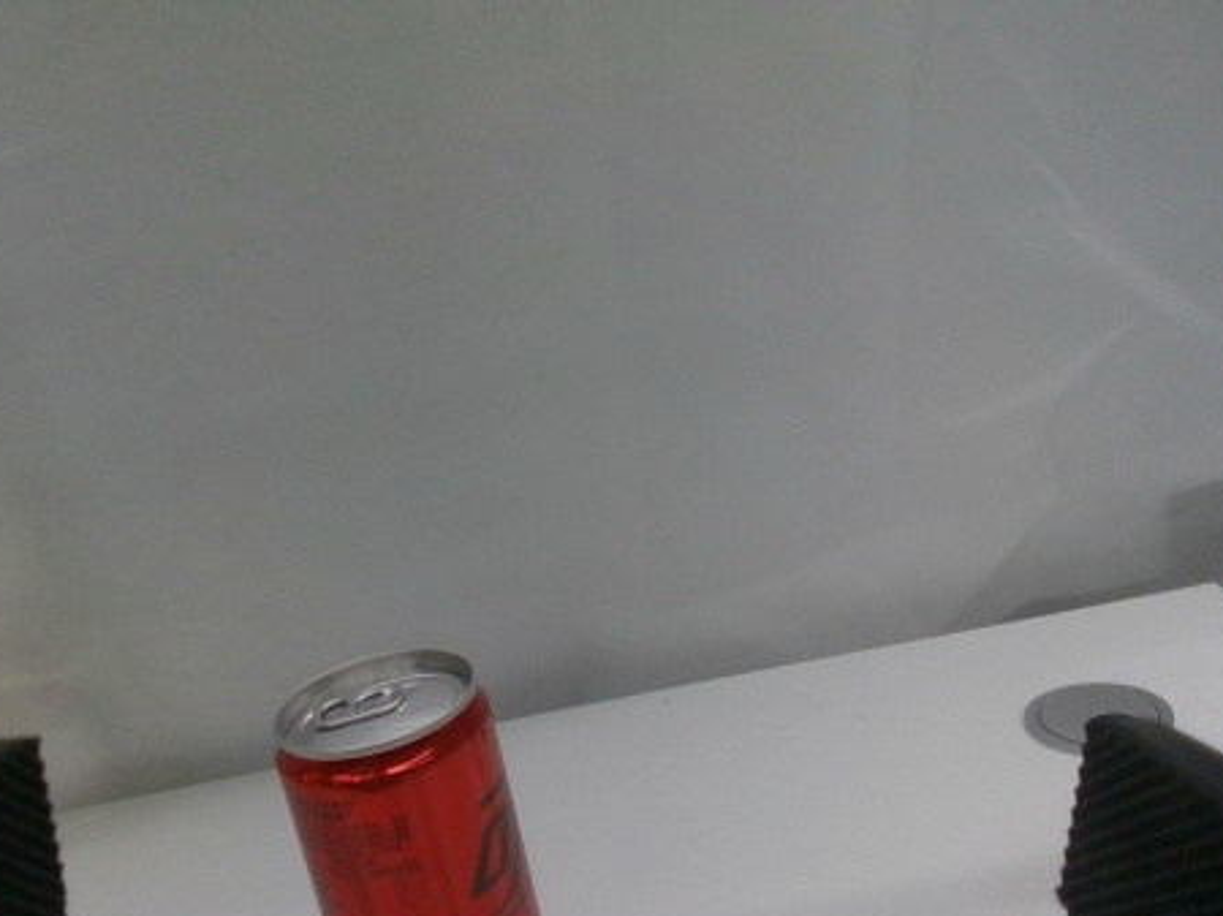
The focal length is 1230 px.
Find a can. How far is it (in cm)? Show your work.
Pixel: (411, 819)
Edges: (305, 857), (516, 804)
Span in the image = √((516 − 305)² + (857 − 804)²) = 218 px
Actual span ≈ 5.5 cm
Depth = focal length × actual span / span in the image = 1230 × 5.5 / 218 = 31.0 cm
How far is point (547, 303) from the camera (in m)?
0.578
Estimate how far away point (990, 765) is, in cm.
49.8
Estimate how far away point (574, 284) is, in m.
0.576
